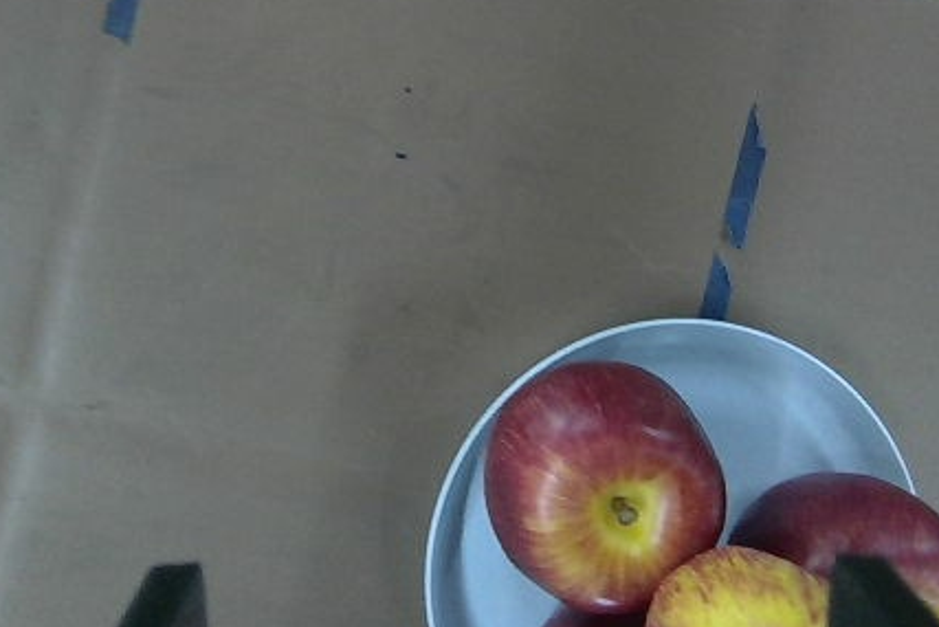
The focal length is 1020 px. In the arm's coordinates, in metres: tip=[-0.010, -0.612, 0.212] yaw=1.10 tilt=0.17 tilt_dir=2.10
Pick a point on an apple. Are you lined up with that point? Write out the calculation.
Apple: at (603, 478)
Spot straight below the gripper: (422, 397)
Offset right in the image ≈ 0.048 m
Offset up in the image ≈ -0.016 m
Image right, in the arm's axes = (cos(yaw), sin(yaw)) = (cos(1.10), sin(1.10)) = (0.454, 0.891)
Image up, in the arm's axes = (-sin(yaw), cos(yaw)) = (-0.891, 0.454)
Move = offset right · image right + offset up · image up = 0.048 · (0.454, 0.891) + (-0.016) · (-0.891, 0.454) = (0.036, 0.036) m
New position = tip + move = (-0.010, -0.612) + (0.036, 0.036) = (0.026, -0.576) m
Distance to move = √(0.036² + 0.036²) = 0.051 m
Lined up (within 0.02 m)? 0.051 ≥ 0.02, so no
